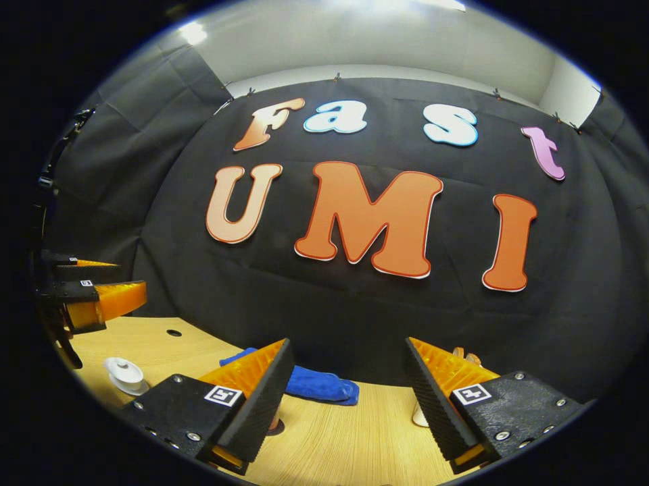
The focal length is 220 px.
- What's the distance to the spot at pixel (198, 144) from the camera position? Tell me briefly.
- Somewhere near 72.6 centimetres.
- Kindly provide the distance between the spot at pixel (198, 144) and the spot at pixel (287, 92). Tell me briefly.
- ~46.8 centimetres
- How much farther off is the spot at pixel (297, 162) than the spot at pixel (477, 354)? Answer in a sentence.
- The spot at pixel (297, 162) sits 22.0 centimetres further back.
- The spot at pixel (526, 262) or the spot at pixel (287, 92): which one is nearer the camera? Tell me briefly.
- Looks like the spot at pixel (526, 262).
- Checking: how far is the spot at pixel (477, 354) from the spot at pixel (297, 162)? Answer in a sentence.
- It's about 74.7 centimetres.
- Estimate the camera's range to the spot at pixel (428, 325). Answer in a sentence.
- It's 41.2 centimetres away.
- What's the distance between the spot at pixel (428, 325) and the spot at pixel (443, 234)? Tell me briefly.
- About 23.8 centimetres.
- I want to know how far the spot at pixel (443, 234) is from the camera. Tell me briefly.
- Depth: 42.9 centimetres.
